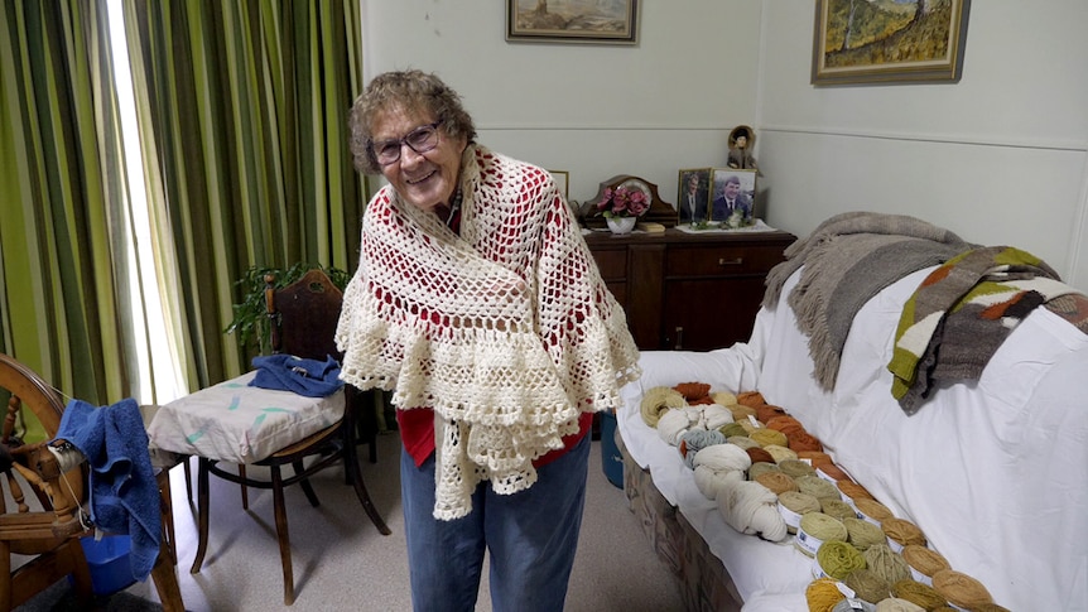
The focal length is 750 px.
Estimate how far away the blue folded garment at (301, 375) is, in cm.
232.5
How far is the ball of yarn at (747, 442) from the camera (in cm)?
213.1
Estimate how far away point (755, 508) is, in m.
1.777
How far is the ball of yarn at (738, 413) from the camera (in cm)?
237.7
